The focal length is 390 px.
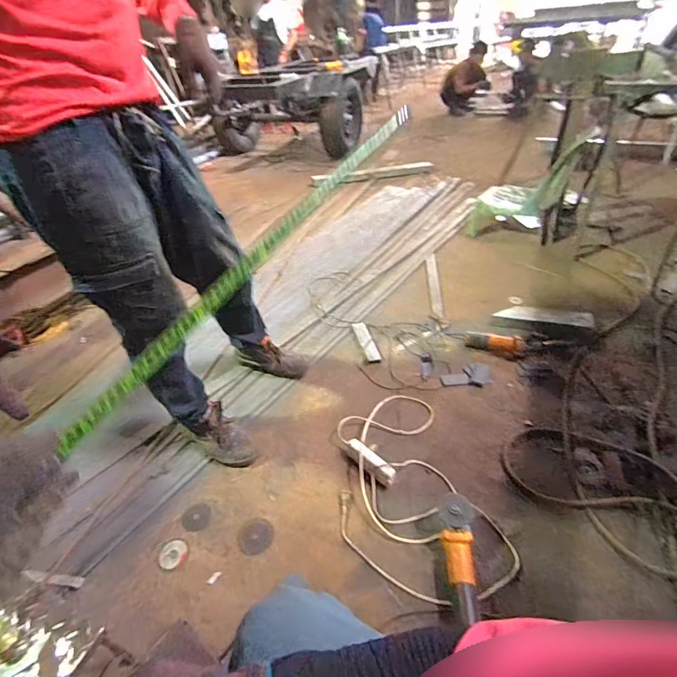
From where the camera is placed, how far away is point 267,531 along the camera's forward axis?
1.057 m

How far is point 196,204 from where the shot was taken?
0.920m

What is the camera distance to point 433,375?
1.494 m

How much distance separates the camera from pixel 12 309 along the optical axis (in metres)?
2.000

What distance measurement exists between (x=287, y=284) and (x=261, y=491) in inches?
47.45

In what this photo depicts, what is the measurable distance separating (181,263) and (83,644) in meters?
0.783

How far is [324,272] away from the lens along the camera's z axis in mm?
2181

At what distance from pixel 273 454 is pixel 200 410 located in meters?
0.266

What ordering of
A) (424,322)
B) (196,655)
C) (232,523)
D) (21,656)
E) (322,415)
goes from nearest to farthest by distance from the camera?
1. (21,656)
2. (196,655)
3. (232,523)
4. (322,415)
5. (424,322)

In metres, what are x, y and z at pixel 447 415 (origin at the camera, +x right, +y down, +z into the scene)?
(0.364, 0.257, 1.327)

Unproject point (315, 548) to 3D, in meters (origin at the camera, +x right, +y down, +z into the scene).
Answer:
(-0.060, 0.534, 1.007)

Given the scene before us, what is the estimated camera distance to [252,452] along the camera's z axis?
1245 millimetres

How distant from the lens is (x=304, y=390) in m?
1.493

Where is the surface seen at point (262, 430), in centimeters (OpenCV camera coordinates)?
(-26.3, 31.3, 134.8)

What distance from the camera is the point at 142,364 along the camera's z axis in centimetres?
40.4

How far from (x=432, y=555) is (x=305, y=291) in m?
1.382

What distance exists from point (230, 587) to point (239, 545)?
0.331ft

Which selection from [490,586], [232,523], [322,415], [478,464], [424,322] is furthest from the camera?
[424,322]

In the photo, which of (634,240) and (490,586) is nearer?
(490,586)

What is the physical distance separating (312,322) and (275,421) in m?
0.577

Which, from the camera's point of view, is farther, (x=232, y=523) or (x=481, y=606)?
(x=232, y=523)

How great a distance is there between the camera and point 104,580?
0.976 meters

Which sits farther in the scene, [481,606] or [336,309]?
[336,309]
